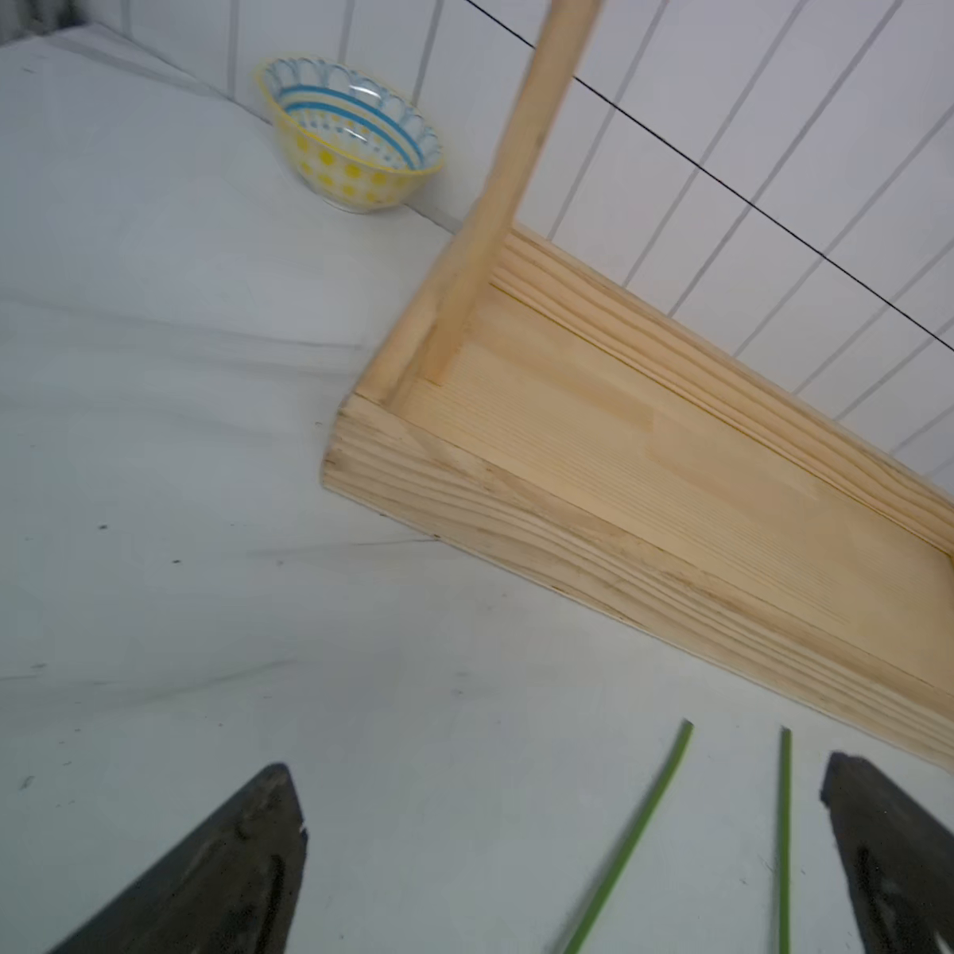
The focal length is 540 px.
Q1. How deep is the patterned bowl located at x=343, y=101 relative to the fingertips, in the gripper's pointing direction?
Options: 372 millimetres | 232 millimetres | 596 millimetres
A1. 372 millimetres

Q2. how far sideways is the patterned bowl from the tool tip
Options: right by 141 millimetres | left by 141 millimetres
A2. left by 141 millimetres

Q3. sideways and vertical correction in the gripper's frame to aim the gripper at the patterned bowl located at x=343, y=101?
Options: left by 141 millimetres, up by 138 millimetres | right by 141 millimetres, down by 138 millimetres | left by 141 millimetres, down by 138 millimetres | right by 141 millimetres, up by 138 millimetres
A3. left by 141 millimetres, up by 138 millimetres

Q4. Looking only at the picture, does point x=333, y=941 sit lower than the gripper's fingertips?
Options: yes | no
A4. yes

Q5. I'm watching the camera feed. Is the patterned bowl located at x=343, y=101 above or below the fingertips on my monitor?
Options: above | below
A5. above

